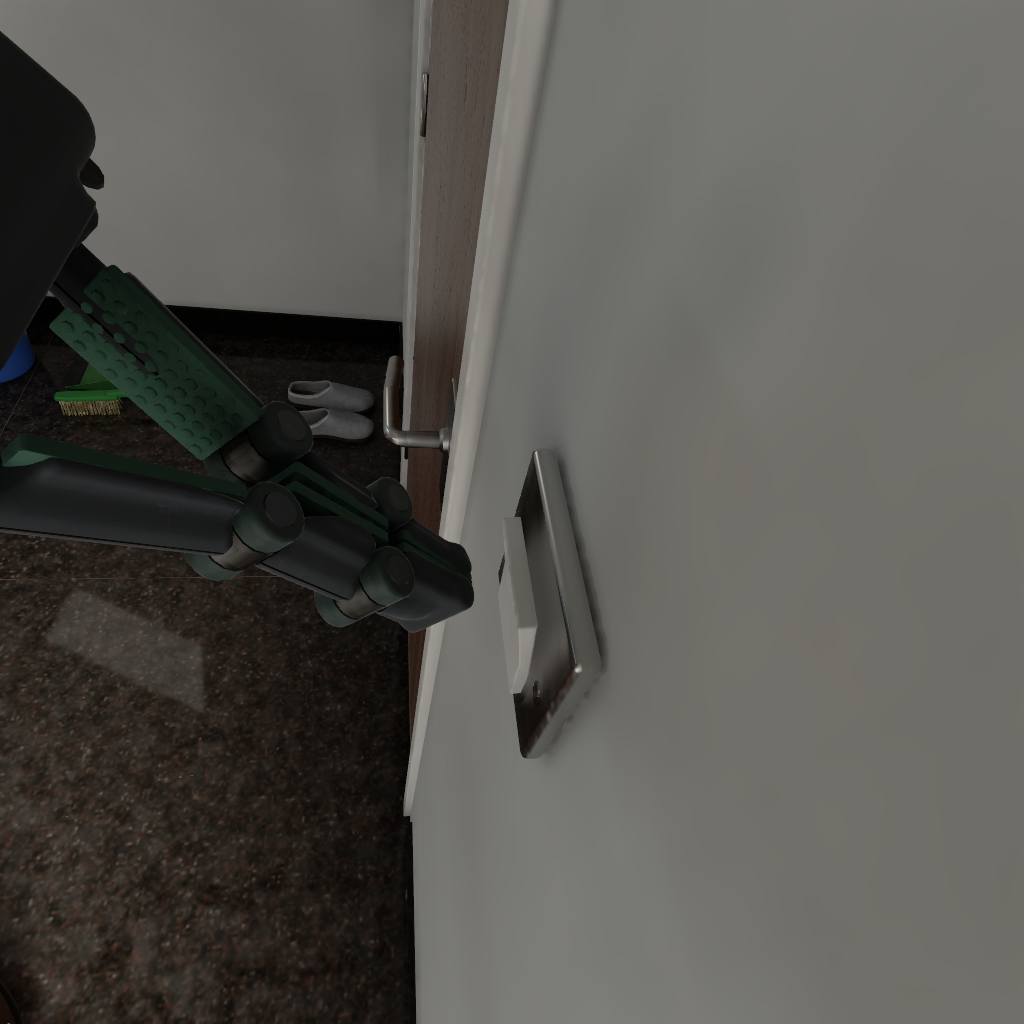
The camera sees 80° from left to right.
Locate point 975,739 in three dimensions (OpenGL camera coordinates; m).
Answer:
(0.050, -0.024, -0.065)

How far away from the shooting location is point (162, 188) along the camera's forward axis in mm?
1738

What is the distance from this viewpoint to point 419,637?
1.068 m

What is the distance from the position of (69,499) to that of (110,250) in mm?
2236

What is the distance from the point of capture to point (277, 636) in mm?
1492

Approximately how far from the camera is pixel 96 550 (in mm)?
1549

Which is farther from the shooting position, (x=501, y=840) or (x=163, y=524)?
(x=501, y=840)

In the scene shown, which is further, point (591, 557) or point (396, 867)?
point (396, 867)

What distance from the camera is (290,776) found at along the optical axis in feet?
4.292

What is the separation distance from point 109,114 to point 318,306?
0.715 meters

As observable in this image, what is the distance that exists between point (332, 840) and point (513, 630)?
125.9 cm

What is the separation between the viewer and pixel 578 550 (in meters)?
0.199

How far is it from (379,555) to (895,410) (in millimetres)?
127

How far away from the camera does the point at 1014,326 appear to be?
6.2 cm

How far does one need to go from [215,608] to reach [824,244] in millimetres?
1644

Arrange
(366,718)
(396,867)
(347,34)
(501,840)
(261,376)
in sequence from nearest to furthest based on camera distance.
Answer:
(501,840) → (396,867) → (366,718) → (347,34) → (261,376)

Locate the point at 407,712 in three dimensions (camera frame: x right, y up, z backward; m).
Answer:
(-0.246, -0.471, -1.434)

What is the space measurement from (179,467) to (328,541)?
6.022 ft

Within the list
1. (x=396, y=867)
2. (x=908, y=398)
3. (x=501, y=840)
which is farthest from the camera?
(x=396, y=867)

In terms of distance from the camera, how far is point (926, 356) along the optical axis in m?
0.072

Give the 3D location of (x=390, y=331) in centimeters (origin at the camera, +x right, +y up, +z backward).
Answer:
(-43.7, 64.9, -219.3)

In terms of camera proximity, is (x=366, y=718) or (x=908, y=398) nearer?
(x=908, y=398)

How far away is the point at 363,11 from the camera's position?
1.478 metres
